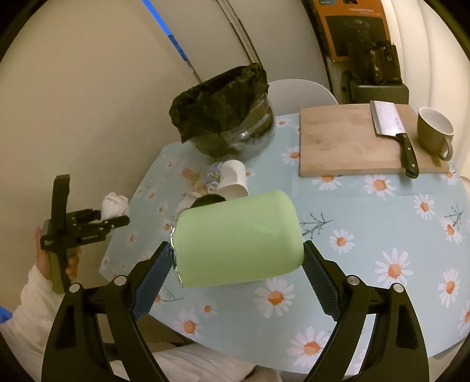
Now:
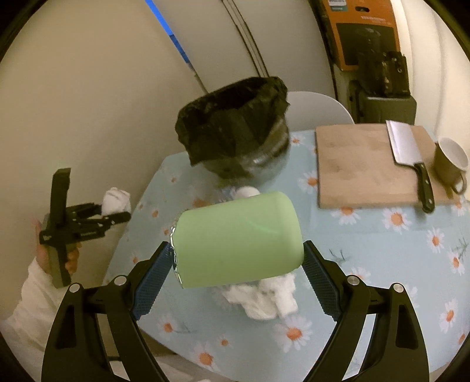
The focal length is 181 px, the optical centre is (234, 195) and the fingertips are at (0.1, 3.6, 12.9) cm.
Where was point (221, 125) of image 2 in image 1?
[205, 103]
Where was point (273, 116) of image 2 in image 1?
[253, 95]
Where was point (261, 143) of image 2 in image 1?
[242, 119]
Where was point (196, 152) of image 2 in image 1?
[186, 130]
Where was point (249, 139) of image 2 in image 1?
[231, 115]
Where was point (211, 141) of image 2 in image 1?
[197, 118]
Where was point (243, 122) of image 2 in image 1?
[223, 100]
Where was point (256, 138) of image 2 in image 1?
[237, 114]
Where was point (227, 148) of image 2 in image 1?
[212, 124]
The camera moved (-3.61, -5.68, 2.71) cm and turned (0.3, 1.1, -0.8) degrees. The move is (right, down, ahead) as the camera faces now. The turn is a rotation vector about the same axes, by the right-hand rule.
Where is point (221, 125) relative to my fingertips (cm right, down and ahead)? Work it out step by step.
Same point in image 1: (205, 103)
Lens distortion: too large to triangulate
Estimated depth ≈ 27.6 cm
Right of the camera ≈ -2.1 cm
Down from the camera ≈ -11.3 cm
Offset = (right, down, depth) − fingertips = (-2.1, -11.3, 27.6) − (0.1, 3.6, 12.9) = (-2.2, -14.9, 14.7) cm
Between the fingers? no
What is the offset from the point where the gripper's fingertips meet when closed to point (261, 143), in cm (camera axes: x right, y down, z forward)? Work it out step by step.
Same point in image 1: (242, 119)
Lens distortion: too large to triangulate
Estimated depth ≈ 31.4 cm
Right of the camera ≈ 4.8 cm
Down from the camera ≈ -9.3 cm
Offset = (right, down, depth) − fingertips = (4.8, -9.3, 31.4) − (0.1, 3.6, 12.9) = (4.7, -12.9, 18.5) cm
Between the fingers? no
